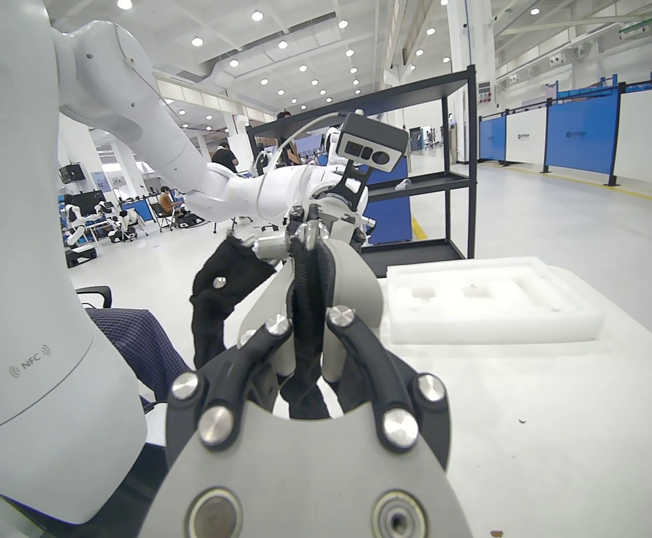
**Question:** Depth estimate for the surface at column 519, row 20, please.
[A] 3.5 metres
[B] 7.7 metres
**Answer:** [A] 3.5 metres

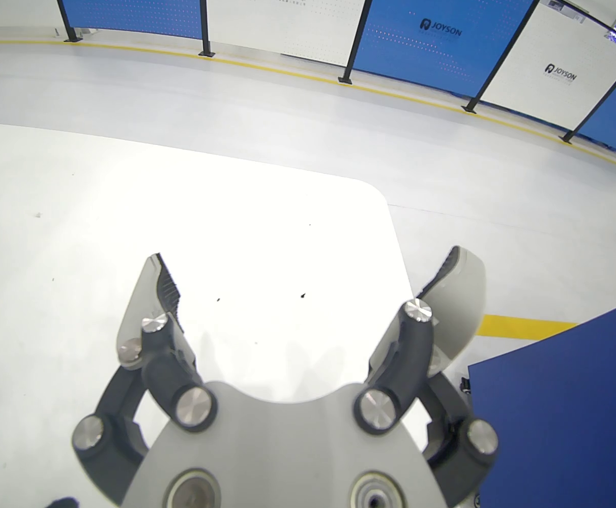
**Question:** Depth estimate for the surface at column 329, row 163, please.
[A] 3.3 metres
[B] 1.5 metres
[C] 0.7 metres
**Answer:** [B] 1.5 metres

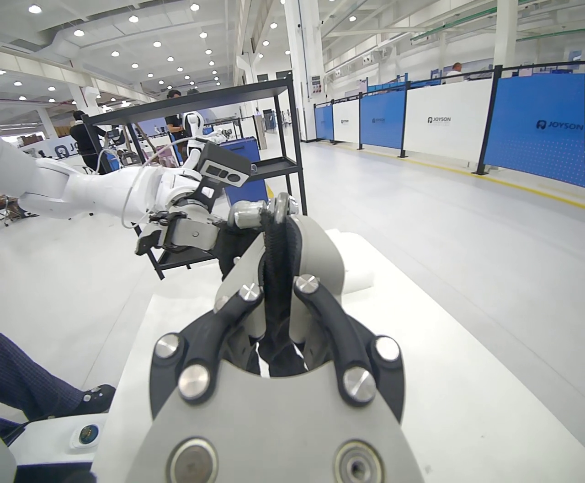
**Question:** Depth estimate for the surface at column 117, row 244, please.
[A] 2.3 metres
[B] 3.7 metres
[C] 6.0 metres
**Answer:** [A] 2.3 metres

